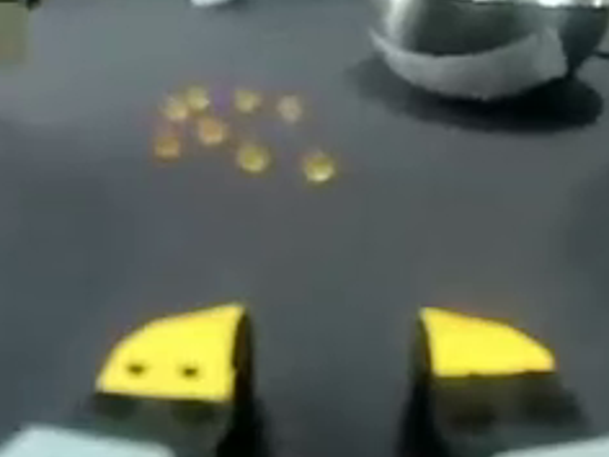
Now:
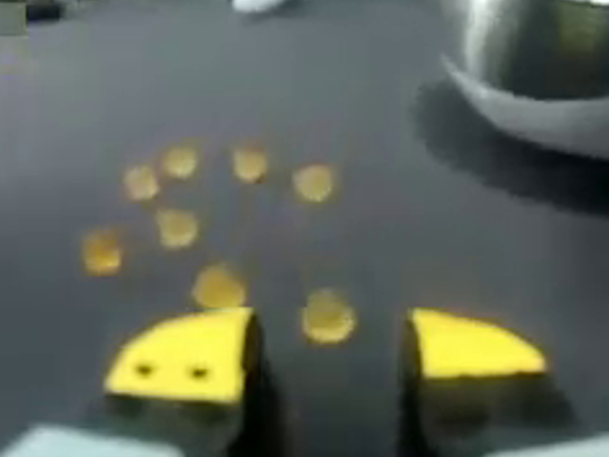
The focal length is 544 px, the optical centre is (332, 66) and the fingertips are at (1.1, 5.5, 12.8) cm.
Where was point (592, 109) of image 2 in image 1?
[468, 64]
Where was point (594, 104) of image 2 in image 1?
[470, 61]
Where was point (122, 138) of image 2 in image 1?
[109, 104]
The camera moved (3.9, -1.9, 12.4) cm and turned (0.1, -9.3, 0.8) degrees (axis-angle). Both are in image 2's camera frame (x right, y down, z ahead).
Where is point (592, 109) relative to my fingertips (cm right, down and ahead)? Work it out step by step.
Match in image 1: (468, 64)
Lens distortion: too large to triangulate
Depth by eye ≈ 19.3 cm
Right of the camera ≈ 10.1 cm
Down from the camera ≈ 1.7 cm
Offset = (right, down, depth) - fingertips = (10.1, 1.7, 19.3) - (1.1, 5.5, 12.8) = (9.0, -3.8, 6.5) cm
Between the fingers? no
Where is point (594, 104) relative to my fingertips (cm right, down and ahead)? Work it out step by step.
Match in image 1: (470, 61)
Lens distortion: too large to triangulate
Depth by eye ≈ 19.0 cm
Right of the camera ≈ 10.0 cm
Down from the camera ≈ 1.4 cm
Offset = (right, down, depth) - fingertips = (10.0, 1.4, 19.0) - (1.1, 5.5, 12.8) = (8.9, -4.1, 6.2) cm
Between the fingers? no
